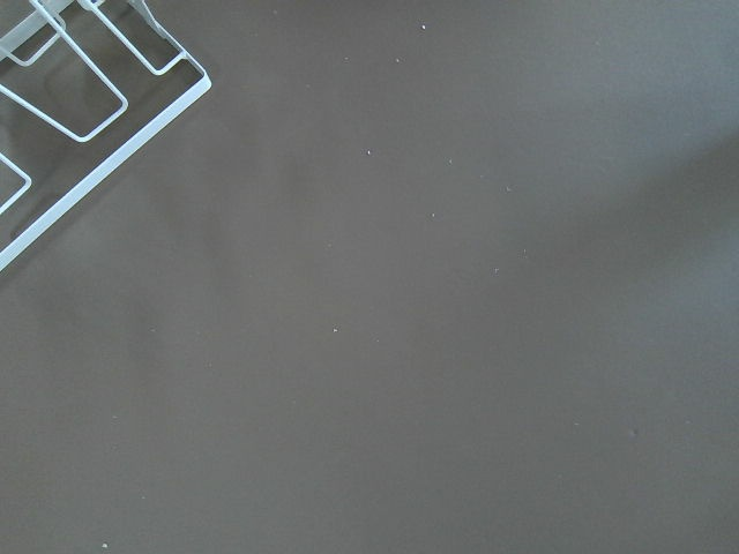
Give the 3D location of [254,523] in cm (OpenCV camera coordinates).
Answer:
(-7.6, 16.0, 35.2)

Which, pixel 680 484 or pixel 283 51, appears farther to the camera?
pixel 283 51

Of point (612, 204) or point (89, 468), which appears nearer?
point (89, 468)

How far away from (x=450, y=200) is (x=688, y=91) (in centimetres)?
20.6

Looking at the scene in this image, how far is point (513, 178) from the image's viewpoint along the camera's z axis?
1.302ft

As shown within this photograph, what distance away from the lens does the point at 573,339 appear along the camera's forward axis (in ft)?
1.24

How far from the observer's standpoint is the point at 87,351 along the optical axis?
1.213 ft

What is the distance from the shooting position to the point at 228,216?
1.274ft

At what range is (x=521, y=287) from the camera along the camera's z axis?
1.256 ft

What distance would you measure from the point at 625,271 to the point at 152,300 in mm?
336

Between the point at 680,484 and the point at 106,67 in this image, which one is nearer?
the point at 680,484

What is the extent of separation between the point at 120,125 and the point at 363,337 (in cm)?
23.9

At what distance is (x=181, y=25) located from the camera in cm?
41.4

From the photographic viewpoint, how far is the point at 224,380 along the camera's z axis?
36.8cm

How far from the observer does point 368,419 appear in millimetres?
365

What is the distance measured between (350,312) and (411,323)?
0.04 metres

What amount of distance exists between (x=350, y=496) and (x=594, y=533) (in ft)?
0.54

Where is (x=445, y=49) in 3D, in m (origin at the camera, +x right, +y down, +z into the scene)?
(0.058, -0.178, 0.414)

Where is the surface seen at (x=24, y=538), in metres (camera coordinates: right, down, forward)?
(-0.225, 0.169, 0.347)

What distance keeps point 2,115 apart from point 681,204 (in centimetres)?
50.8

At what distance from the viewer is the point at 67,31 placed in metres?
0.41
